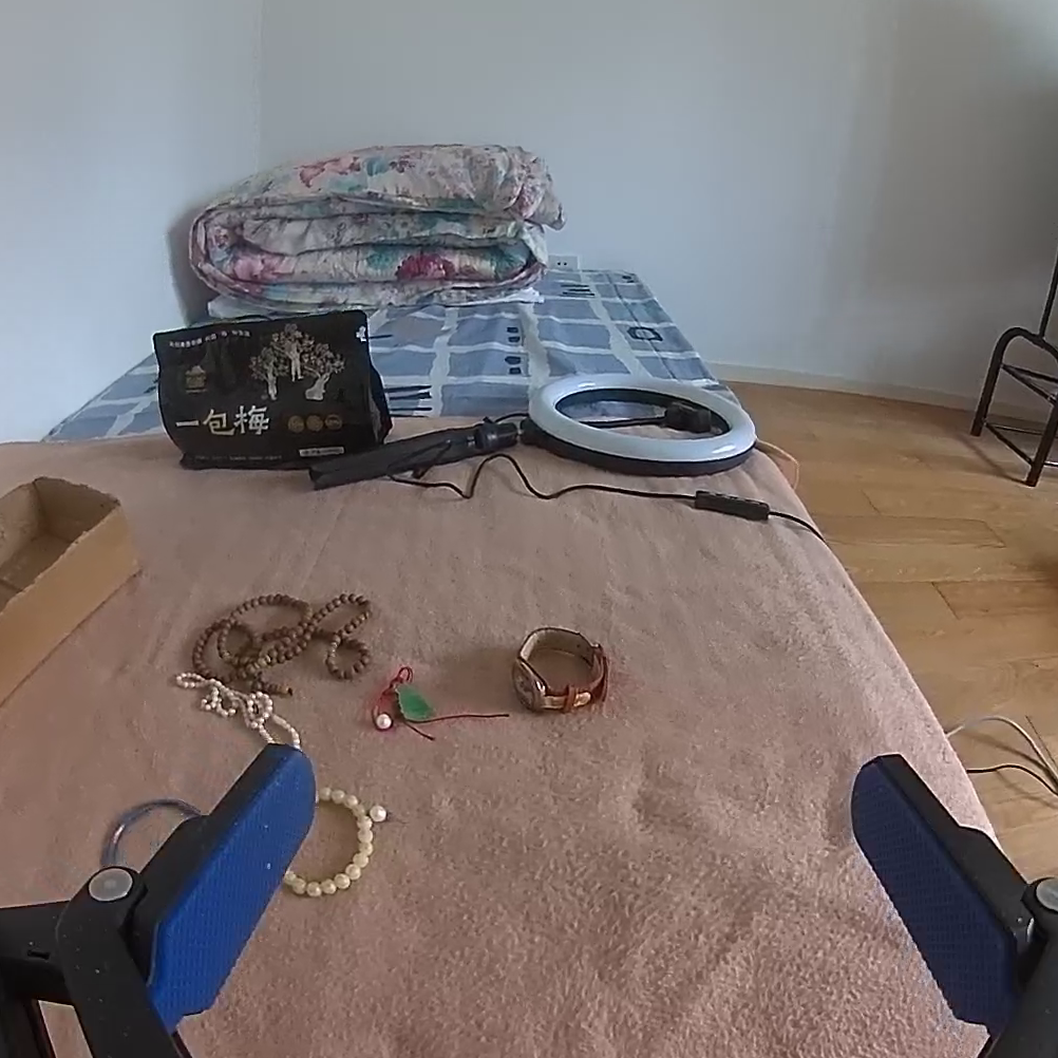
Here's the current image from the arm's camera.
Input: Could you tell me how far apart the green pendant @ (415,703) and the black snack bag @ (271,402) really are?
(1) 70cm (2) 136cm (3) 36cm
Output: 3
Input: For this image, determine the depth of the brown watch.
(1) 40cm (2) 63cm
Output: 1
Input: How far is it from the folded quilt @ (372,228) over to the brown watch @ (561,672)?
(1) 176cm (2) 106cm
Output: 2
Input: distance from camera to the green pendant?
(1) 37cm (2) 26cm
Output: 1
